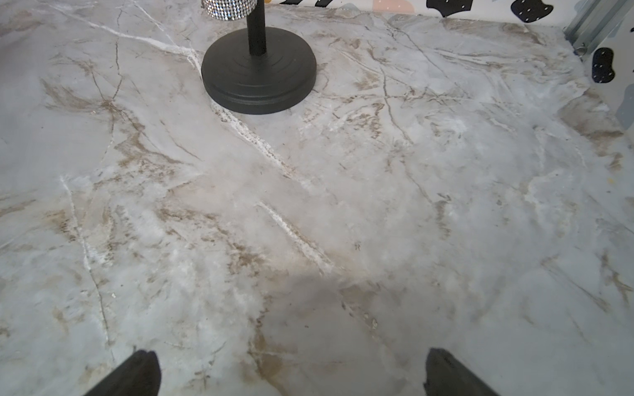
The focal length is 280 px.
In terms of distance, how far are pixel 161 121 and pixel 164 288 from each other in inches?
5.69

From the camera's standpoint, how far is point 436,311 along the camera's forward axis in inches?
6.88

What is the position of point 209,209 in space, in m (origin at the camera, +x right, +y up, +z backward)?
(-0.079, -0.008, -0.197)

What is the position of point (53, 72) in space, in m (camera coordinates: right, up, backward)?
(-0.269, 0.120, -0.263)

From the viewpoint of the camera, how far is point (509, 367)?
0.163m

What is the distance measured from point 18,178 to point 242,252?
0.190m

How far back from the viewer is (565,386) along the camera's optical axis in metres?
0.160

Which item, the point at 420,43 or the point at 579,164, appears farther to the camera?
the point at 420,43

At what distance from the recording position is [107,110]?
24.1cm

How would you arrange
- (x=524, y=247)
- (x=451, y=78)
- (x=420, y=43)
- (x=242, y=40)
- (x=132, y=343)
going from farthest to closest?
(x=420, y=43) → (x=451, y=78) → (x=242, y=40) → (x=524, y=247) → (x=132, y=343)

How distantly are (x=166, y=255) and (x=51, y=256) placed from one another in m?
0.077

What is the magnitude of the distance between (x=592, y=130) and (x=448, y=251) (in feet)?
0.626

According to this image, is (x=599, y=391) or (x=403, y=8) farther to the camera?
(x=403, y=8)

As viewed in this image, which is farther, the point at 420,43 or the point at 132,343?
the point at 420,43

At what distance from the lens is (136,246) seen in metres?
0.178

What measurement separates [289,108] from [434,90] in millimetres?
143

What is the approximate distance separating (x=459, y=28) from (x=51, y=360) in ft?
1.519

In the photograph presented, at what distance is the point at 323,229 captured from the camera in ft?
0.645

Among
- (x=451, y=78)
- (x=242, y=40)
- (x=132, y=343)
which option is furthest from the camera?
(x=451, y=78)

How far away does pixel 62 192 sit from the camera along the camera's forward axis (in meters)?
0.194

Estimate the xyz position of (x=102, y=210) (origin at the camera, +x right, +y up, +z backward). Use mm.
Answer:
(-157, -9, -190)

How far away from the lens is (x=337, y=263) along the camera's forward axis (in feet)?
0.607

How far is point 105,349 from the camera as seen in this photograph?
146 millimetres
